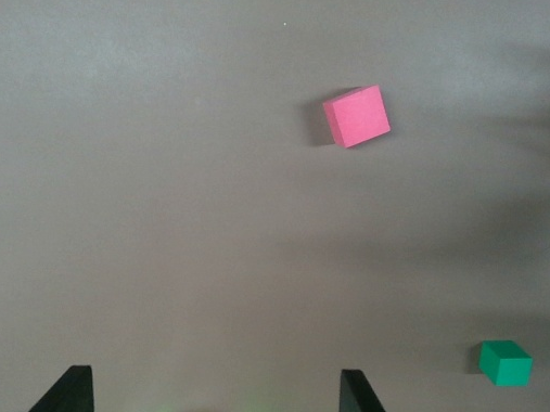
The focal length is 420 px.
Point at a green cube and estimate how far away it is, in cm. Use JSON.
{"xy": [506, 364], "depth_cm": 63.4}
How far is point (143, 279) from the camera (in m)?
0.642
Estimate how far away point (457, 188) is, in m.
0.604
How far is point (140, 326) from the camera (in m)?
0.666
